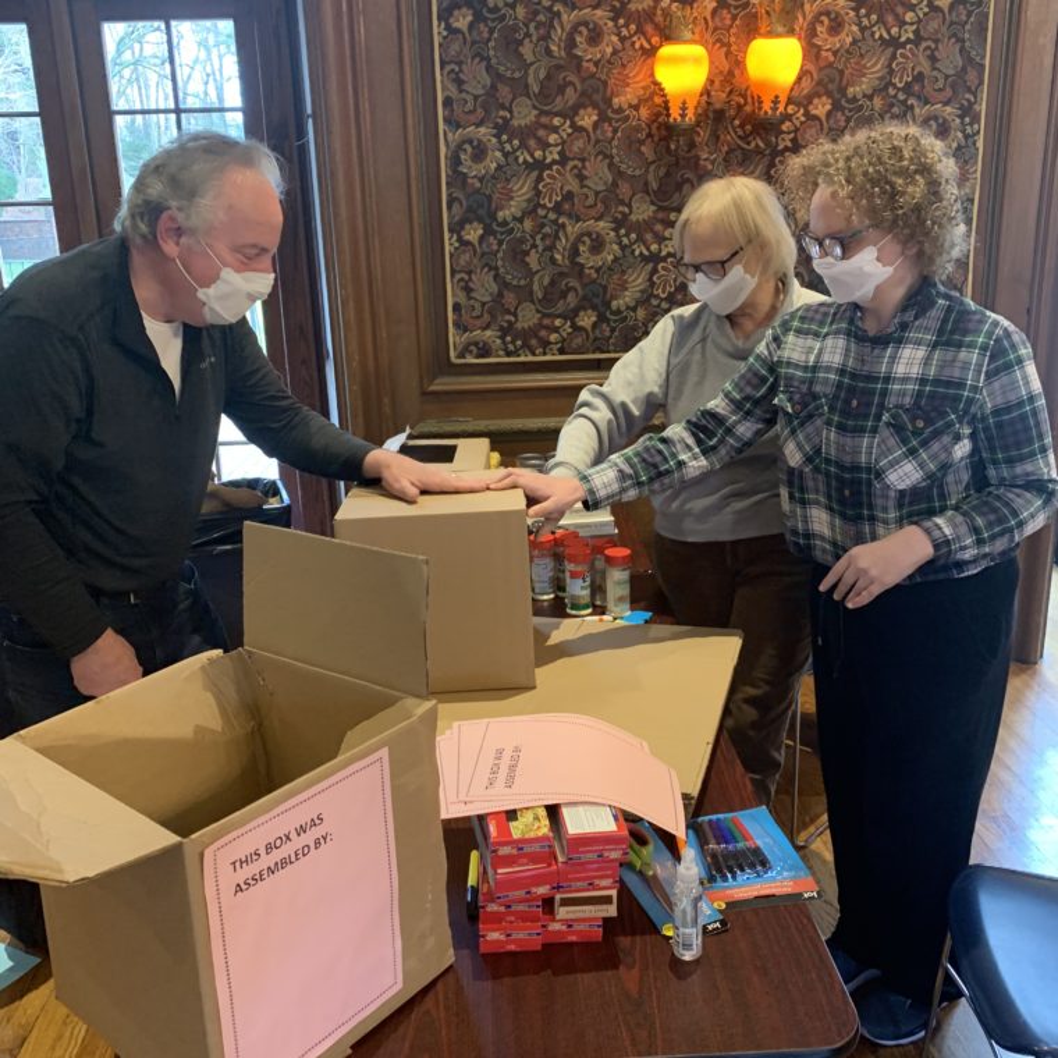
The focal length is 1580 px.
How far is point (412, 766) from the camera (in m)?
1.632
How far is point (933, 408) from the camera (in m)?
2.267
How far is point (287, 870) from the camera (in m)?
1.538
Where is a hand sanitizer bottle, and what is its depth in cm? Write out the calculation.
Position in the image: (687, 908)
Edge pixels: (687, 961), (688, 845)
Apparent size = √((688 − 687)² + (961 − 845)²) = 116 px
True size ≈ 12.8 cm
Distance from the camera = focal length × true size / apparent size = 1580 × 12.8 / 116 = 174.3 cm
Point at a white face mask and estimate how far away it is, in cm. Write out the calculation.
Position in the image: (230, 293)
Edge pixels: (198, 295), (270, 287)
Apparent size = √((270 − 198)² + (295 − 287)²) = 72 px
True size ≈ 11.0 cm
Distance from the camera = focal length × true size / apparent size = 1580 × 11.0 / 72 = 241.4 cm
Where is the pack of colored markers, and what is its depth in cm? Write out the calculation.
Position in the image: (748, 859)
Edge pixels: (688, 826), (817, 897)
Apparent size = √((817 − 688)² + (897 − 826)²) = 147 px
True size ≈ 17.6 cm
Distance from the camera = focal length × true size / apparent size = 1580 × 17.6 / 147 = 189.2 cm
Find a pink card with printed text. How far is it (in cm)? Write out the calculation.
Position in the image: (306, 918)
Edge pixels: (267, 1057), (351, 764)
Apparent size = √((351 − 267)² + (1057 − 764)²) = 305 px
True size ≈ 30.0 cm
Distance from the camera = focal length × true size / apparent size = 1580 × 30.0 / 305 = 155.4 cm
